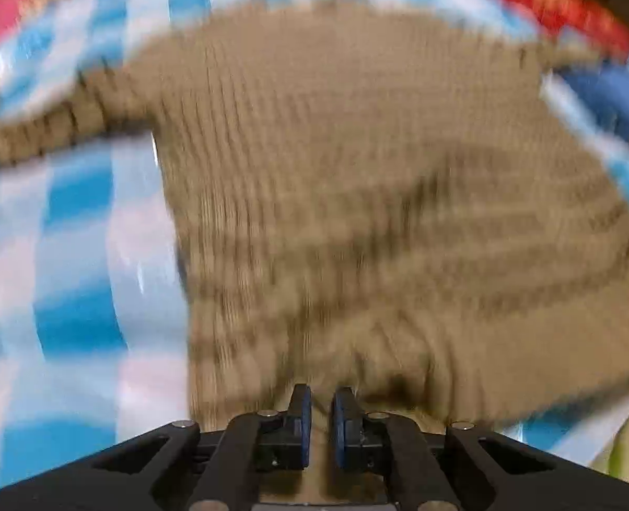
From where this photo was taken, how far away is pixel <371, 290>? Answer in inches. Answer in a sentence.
The depth is 7 inches.
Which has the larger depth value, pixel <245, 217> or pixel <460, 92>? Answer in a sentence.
The more distant is pixel <460, 92>.
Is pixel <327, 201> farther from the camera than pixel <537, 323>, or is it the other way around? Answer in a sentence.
It's pixel <327, 201>.
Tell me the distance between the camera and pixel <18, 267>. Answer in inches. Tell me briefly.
Around 8 inches.
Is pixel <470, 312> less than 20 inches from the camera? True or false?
True
